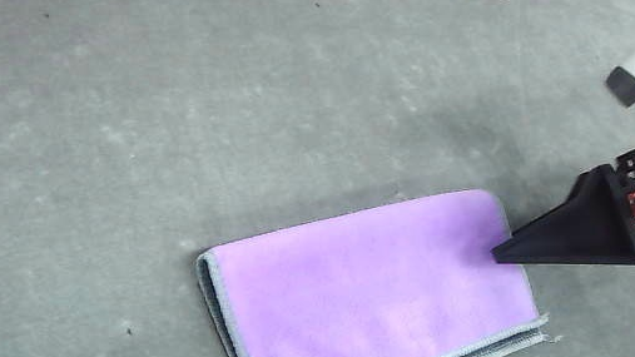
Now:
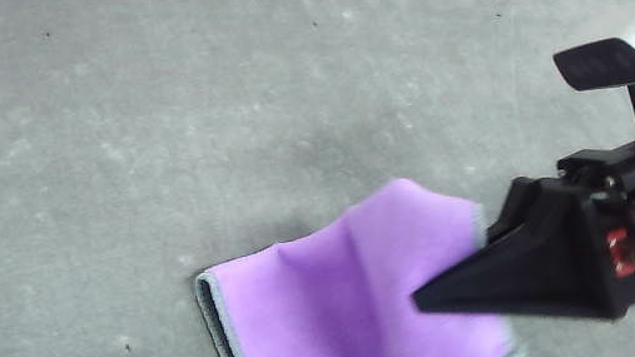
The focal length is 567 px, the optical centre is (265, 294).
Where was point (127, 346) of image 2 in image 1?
[128, 330]
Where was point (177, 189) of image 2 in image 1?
[178, 173]
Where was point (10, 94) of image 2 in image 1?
[9, 76]
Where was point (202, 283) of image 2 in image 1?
[202, 264]
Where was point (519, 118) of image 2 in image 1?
[524, 101]
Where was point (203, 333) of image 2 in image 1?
[205, 318]
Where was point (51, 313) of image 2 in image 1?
[52, 297]
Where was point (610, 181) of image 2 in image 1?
moved
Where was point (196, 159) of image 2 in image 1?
[197, 142]
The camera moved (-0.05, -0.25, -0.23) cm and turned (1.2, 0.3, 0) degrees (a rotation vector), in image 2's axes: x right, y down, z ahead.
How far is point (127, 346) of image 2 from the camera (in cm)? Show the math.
Match in image 1: (128, 330)
Lens distortion: small
Without the rotation = (128, 330) rotated by (-1.2, -0.3, 0) degrees = (125, 342)
Parallax in y = 342 − 346 = -4 px, too small to triangulate
Estimated depth ≈ 33.1 cm
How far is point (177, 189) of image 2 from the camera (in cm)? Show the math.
Match in image 1: (178, 173)
Lens distortion: small
Without the rotation = (178, 173) rotated by (-1.2, -0.3, 0) degrees = (175, 185)
Parallax in y = 185 − 189 = -4 px, too small to triangulate
Estimated depth ≈ 38.9 cm
